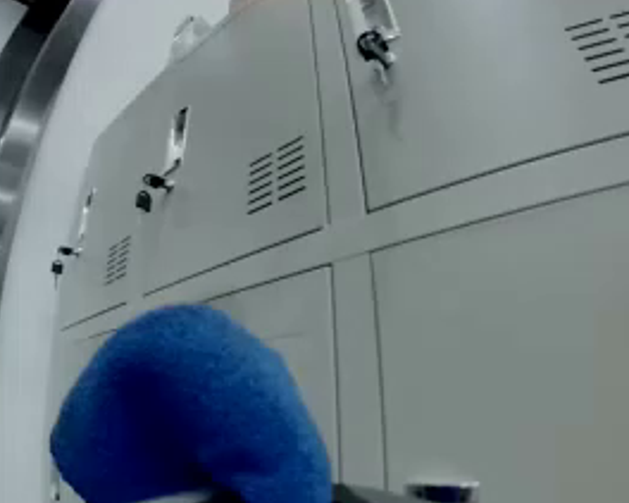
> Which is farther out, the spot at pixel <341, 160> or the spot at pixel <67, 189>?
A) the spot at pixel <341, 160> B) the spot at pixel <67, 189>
B) the spot at pixel <67, 189>
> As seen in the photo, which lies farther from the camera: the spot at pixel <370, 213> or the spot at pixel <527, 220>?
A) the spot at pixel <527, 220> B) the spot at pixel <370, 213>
B) the spot at pixel <370, 213>
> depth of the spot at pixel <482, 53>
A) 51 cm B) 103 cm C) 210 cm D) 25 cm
D) 25 cm
